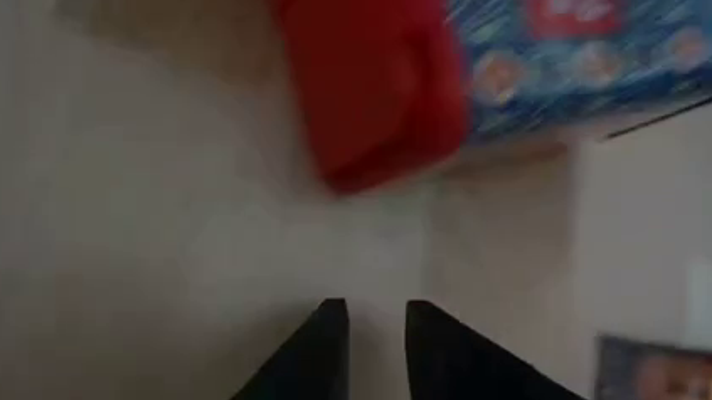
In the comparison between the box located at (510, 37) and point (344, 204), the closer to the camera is the box located at (510, 37).
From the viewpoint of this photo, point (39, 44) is 9.9cm away.
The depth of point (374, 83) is 8.7cm.
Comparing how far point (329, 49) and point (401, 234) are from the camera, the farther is point (401, 234).
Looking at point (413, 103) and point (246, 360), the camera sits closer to point (413, 103).
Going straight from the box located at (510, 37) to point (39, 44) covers 8.4cm.
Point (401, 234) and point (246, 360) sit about 4.4cm from each other.
